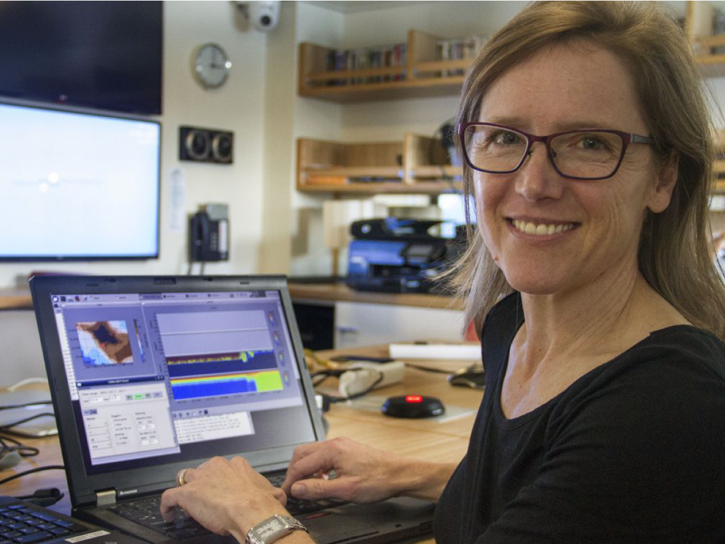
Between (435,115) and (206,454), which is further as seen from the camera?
(435,115)

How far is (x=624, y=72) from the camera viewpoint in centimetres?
95

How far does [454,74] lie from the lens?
4.70 m

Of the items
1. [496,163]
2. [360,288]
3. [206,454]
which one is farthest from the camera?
[360,288]

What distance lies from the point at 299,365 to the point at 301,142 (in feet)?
12.4

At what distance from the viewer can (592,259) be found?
3.22 ft

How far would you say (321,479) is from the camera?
1238mm

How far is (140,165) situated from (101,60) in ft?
1.78

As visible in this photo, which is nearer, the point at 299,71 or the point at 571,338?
the point at 571,338

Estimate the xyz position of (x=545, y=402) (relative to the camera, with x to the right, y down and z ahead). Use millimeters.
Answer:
(205, 146, 981)

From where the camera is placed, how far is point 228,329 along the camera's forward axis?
1342 millimetres

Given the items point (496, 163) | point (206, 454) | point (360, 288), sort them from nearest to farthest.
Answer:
point (496, 163), point (206, 454), point (360, 288)

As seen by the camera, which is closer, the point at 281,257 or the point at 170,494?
the point at 170,494

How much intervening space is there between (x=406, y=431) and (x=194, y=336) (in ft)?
1.86

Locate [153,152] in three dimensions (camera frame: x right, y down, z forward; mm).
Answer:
(-1080, -619, 4527)

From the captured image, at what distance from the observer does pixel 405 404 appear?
183 centimetres

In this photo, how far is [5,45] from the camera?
3.90m

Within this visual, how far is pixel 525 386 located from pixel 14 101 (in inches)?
139

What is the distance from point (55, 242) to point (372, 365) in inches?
98.3

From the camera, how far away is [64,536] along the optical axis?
0.97 meters

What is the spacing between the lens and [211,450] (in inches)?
48.9

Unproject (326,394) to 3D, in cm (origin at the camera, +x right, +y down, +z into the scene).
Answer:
(-8, 27, 197)

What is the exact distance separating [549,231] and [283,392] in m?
0.57
